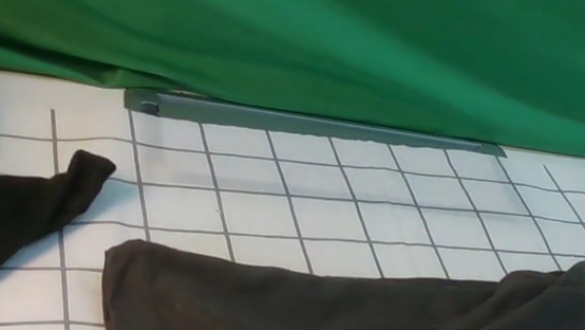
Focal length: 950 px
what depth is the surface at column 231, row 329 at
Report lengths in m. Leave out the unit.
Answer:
0.503
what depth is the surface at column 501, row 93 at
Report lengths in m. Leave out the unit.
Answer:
0.754
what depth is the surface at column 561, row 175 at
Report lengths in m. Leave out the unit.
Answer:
0.765
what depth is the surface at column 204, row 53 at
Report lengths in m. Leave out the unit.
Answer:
0.691
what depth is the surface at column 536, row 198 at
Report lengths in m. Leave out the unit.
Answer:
0.726
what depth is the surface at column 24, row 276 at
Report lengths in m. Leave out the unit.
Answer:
0.517
